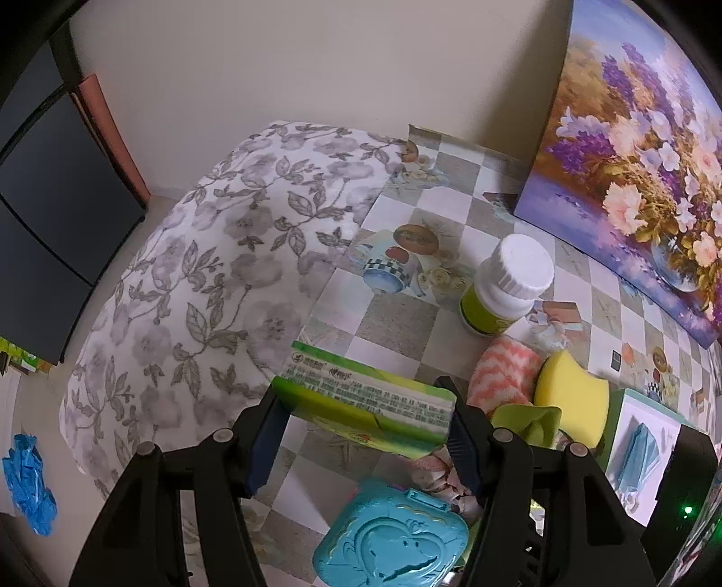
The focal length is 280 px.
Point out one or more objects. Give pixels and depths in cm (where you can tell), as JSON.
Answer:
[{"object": "moulded turquoise plastic case", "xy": [393, 540], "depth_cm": 11.6}, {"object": "grey leaf-patterned fabric", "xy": [217, 289], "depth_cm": 29.0}, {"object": "floral painting", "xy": [641, 158]}, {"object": "flat green packet", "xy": [366, 400], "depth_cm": 9.0}]

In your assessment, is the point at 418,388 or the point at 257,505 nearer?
the point at 418,388

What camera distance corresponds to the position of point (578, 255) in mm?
300

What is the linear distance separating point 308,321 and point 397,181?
233mm

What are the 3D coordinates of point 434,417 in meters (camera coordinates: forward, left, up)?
(0.086, -0.025, -0.036)

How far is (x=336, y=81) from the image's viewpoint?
14.13 inches

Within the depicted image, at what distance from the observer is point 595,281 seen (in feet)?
0.923

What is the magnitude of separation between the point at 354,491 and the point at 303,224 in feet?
0.970

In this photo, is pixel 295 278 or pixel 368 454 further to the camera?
pixel 295 278

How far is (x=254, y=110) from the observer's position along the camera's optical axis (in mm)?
461

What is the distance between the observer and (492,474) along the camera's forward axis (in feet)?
0.199

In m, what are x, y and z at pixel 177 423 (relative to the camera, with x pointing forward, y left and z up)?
(0.225, 0.190, -0.118)

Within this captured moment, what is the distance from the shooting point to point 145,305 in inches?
11.20

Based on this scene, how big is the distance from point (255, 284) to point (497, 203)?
339mm

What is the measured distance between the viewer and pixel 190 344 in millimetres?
262

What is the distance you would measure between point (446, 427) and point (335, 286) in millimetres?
219

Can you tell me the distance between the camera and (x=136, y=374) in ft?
0.809

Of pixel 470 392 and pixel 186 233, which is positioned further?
pixel 186 233
